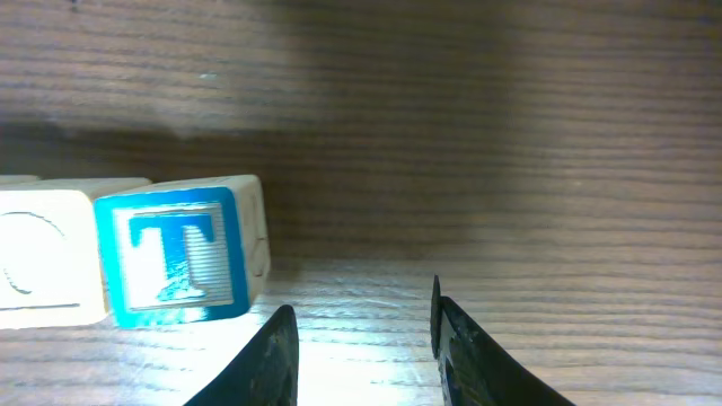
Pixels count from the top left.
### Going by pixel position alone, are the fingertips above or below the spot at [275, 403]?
above

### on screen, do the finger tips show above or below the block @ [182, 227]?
below

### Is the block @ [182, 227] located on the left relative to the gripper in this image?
yes

